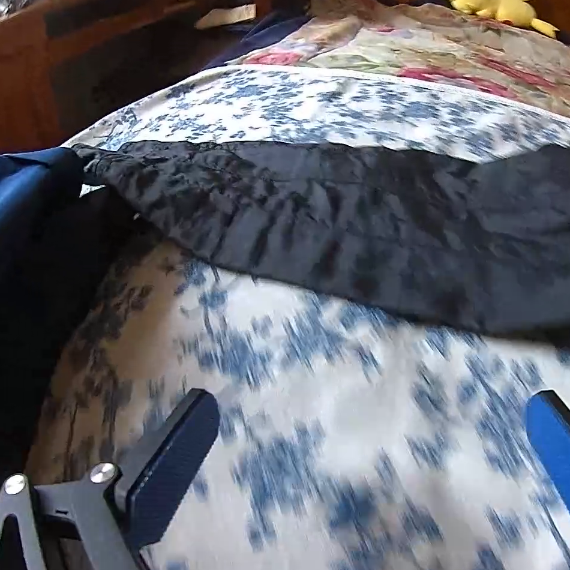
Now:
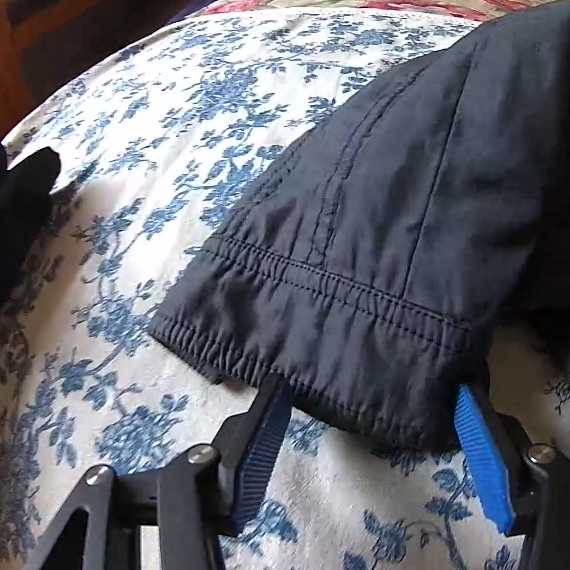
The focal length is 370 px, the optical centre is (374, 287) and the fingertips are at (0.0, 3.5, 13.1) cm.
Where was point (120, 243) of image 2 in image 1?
[220, 279]
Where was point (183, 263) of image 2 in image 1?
[301, 302]
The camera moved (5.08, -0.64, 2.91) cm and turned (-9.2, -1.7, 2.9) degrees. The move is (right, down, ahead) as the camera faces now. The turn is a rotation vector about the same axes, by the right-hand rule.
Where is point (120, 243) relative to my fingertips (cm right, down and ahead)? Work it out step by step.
Same point in image 1: (220, 279)
Lens distortion: too large to triangulate
Estimated depth ≈ 14.9 cm
Right of the camera ≈ -12.4 cm
Down from the camera ≈ -2.1 cm
From the fingertips = (right, down, depth) - fingertips = (-12.4, -2.1, 14.9) - (0.0, 3.5, 13.1) = (-12.4, -5.6, 1.8) cm
Would the fingertips close on that exact spot? no
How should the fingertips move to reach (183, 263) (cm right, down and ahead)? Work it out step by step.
Same point in image 1: (301, 302)
Lens distortion: too large to triangulate
Estimated depth ≈ 14.5 cm
Right of the camera ≈ -8.3 cm
Down from the camera ≈ -1.1 cm
From the fingertips = (right, down, depth) - fingertips = (-8.3, -1.1, 14.5) - (0.0, 3.5, 13.1) = (-8.3, -4.6, 1.4) cm
Would the fingertips close on that exact spot? no
